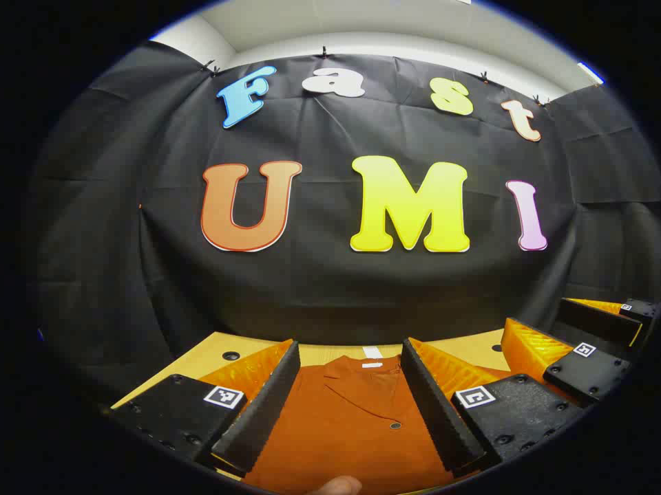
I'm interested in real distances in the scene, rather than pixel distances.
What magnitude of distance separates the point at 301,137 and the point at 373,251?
1.475 ft

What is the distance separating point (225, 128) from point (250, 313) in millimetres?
717

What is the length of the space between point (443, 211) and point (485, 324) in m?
0.45

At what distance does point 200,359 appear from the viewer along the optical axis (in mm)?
452

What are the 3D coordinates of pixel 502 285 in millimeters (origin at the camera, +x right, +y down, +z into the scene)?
(547, 137, 538)

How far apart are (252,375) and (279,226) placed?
0.52 metres

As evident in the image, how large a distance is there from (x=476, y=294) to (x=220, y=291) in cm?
78.3

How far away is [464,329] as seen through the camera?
56.6 centimetres

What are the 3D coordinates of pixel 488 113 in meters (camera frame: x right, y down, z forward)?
(0.582, -0.606, 0.522)

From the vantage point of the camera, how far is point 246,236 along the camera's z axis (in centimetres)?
58.5

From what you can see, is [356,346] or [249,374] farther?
[356,346]

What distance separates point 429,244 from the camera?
55.9 cm

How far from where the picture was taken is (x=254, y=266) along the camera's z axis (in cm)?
58.5

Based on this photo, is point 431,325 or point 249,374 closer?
point 249,374

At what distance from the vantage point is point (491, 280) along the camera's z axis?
0.54 metres

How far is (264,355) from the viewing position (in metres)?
0.11

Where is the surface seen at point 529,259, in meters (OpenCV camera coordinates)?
(0.682, 0.041, 0.526)

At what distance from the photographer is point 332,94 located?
0.60m

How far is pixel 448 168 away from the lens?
0.56 metres

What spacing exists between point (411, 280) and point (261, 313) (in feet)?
1.44
